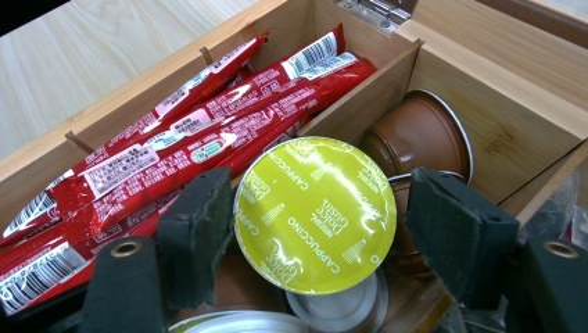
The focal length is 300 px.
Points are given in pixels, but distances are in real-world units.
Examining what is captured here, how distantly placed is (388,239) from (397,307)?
0.077m

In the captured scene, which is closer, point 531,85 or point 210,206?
point 210,206

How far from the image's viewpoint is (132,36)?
0.908 ft

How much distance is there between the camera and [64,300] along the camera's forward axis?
5.9 centimetres

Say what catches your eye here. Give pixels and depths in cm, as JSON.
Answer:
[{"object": "yellow-green cappuccino capsule", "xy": [316, 211], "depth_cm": 8.3}]

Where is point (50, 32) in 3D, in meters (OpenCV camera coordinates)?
(-0.240, -0.132, 0.296)

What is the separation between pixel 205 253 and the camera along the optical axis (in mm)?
69

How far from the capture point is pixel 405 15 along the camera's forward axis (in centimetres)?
13.8

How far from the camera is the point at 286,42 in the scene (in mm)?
169

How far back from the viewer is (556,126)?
10.3 cm

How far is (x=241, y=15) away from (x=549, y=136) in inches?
5.58

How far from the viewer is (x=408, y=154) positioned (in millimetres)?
129

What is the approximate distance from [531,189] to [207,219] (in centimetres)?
11.0

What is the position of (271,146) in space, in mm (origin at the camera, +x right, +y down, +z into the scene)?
(-9, -8, 119)

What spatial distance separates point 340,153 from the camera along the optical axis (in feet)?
0.299

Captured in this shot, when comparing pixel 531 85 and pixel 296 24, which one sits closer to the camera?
pixel 531 85

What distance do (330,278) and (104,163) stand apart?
9.5 centimetres

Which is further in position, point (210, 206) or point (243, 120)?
point (243, 120)
